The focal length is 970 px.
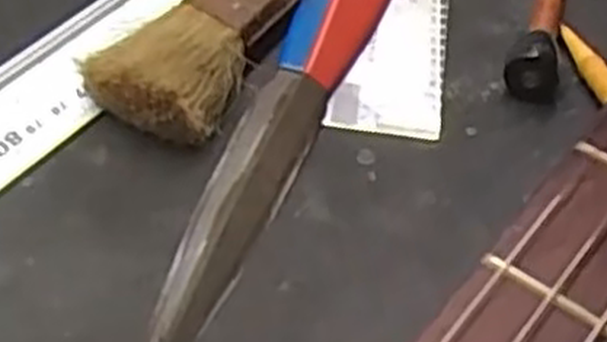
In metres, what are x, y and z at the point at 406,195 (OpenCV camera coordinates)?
(0.030, 0.007, 0.283)

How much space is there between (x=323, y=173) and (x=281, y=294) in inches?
1.72

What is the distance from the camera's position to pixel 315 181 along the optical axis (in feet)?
0.934

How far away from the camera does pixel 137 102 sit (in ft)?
0.931

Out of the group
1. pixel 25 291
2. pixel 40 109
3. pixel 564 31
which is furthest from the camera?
pixel 564 31

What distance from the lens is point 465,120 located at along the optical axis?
30.6 cm

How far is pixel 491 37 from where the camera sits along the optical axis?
33.5 cm

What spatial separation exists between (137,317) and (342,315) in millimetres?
54

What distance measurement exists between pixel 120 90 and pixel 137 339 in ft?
0.250

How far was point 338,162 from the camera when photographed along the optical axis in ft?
0.952

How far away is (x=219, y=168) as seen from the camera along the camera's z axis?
282 mm

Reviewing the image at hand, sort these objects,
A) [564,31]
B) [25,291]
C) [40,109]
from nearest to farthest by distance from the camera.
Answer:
[25,291] → [40,109] → [564,31]

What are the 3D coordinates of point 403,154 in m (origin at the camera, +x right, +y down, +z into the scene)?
(0.031, -0.005, 0.294)

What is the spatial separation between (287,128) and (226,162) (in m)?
0.021

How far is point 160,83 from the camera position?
0.278 metres

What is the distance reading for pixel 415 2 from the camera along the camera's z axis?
1.115ft

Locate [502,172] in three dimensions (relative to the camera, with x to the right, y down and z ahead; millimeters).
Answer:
(61, 0, 294)

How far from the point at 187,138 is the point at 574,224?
0.167 metres

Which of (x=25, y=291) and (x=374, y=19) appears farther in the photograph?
(x=374, y=19)

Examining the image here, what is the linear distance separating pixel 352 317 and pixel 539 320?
0.428 feet

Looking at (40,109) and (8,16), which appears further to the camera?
(8,16)

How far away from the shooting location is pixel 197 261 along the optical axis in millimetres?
257

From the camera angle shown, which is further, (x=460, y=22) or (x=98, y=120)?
(x=460, y=22)
